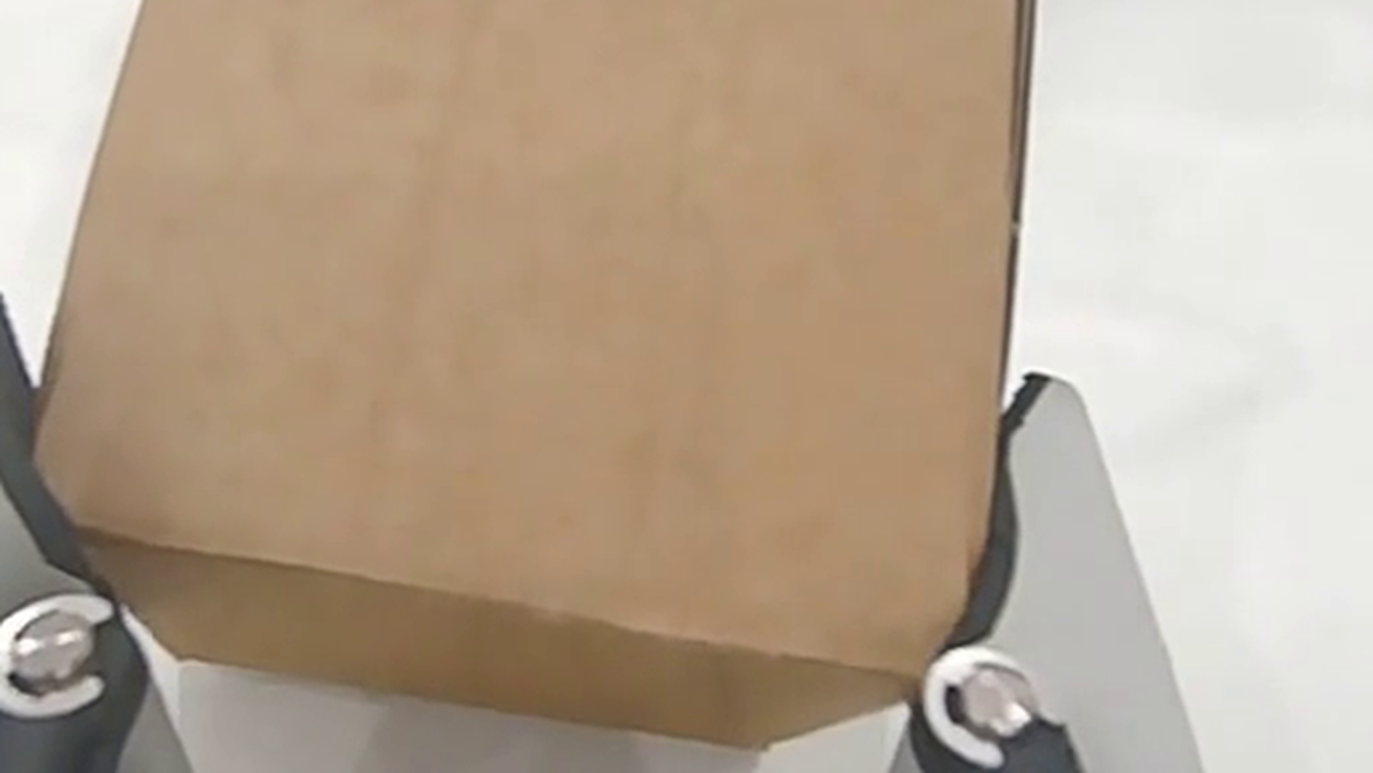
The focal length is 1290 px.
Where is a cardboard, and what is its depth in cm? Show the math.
Pixel: (547, 263)
Endpoints: (118, 85), (1011, 277)
Apparent size = √((1011 - 118)² + (277 - 85)²) = 913 px
Real size ≈ 8.3 cm
Distance from the camera = focal length · real size / apparent size = 1290 · 8.3 / 913 = 11.7 cm
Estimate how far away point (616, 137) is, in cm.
11.8
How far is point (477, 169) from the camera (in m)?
0.115
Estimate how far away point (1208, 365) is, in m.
0.226
